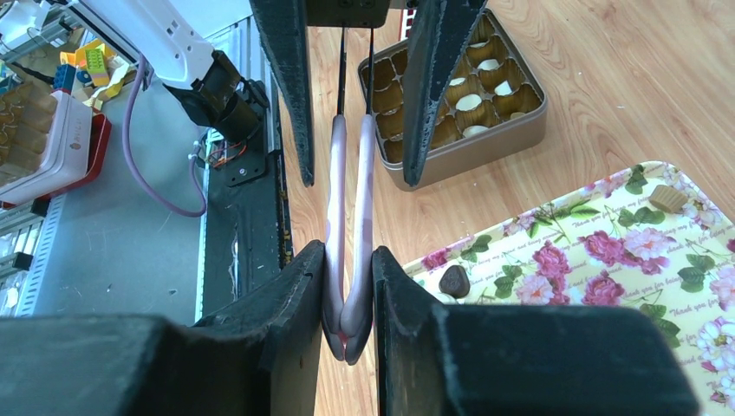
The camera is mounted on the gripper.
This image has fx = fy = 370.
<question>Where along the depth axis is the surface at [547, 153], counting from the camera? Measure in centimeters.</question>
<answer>40.8 cm from the camera.</answer>
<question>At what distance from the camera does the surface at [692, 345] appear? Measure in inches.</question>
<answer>Looks like 11.5 in.</answer>
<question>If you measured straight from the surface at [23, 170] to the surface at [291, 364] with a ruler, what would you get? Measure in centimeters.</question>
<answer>The distance is about 79.6 cm.</answer>
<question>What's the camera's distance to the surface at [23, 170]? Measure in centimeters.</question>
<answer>Maybe 63.4 cm.</answer>
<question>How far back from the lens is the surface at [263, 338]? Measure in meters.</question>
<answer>0.064 m from the camera.</answer>
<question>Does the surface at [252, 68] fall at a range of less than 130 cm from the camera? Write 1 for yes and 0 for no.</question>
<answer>1</answer>
